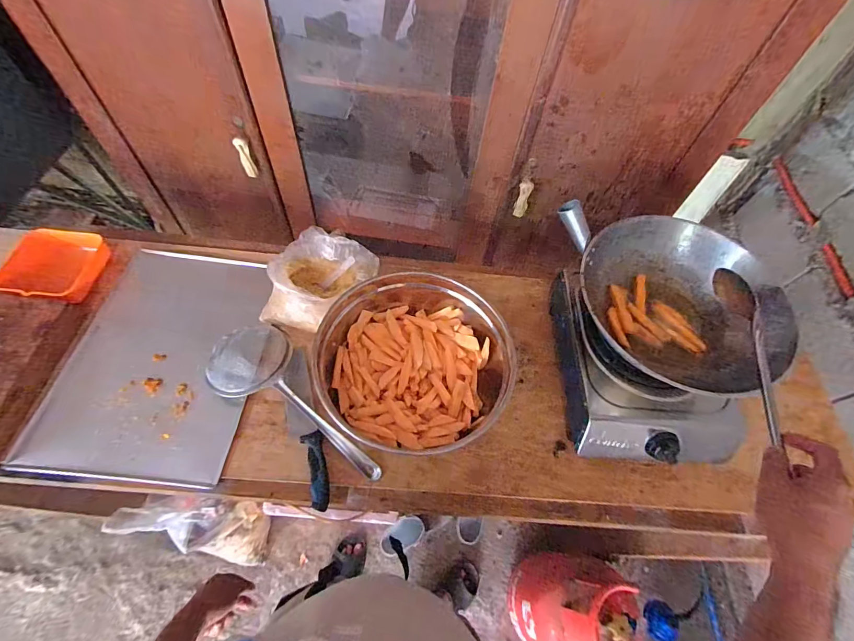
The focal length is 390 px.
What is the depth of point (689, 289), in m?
0.589
